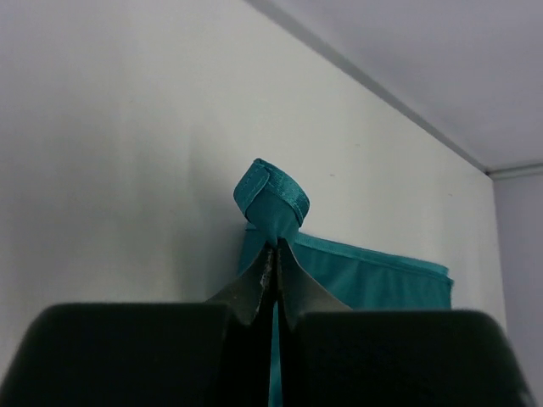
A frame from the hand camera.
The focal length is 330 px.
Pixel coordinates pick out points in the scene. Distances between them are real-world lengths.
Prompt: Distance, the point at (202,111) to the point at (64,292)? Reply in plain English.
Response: The direct distance between the point at (202,111) and the point at (64,292) works out to 11.9 centimeters.

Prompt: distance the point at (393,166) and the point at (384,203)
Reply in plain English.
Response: From the point at (393,166) to the point at (384,203) it is 5.0 centimeters.

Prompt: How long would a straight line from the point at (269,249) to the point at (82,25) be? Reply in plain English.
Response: The estimated distance from the point at (82,25) to the point at (269,249) is 13.7 centimeters.

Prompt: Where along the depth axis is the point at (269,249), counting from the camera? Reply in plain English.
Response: Looking through the camera, the point at (269,249) is about 13.0 centimeters away.

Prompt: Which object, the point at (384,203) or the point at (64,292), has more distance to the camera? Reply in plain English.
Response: Of the point at (384,203) and the point at (64,292), the one farther from the camera is the point at (384,203).

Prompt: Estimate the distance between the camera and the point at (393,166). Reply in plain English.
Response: In this image, the depth of the point at (393,166) is roughly 37.2 centimeters.

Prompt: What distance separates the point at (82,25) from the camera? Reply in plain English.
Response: The distance between the lens and the point at (82,25) is 15.5 centimeters.

